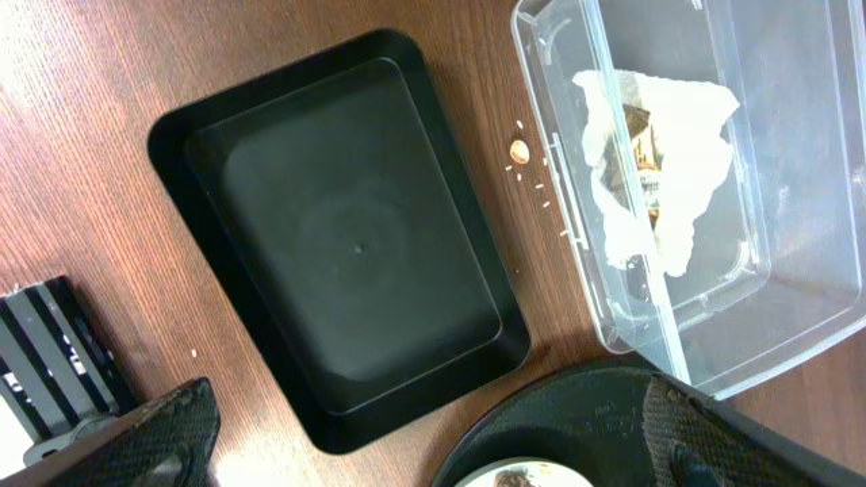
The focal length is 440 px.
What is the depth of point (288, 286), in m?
0.341
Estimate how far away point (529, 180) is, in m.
0.369
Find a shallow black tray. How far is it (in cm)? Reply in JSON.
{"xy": [307, 163], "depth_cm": 32.8}
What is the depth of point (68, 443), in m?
0.299
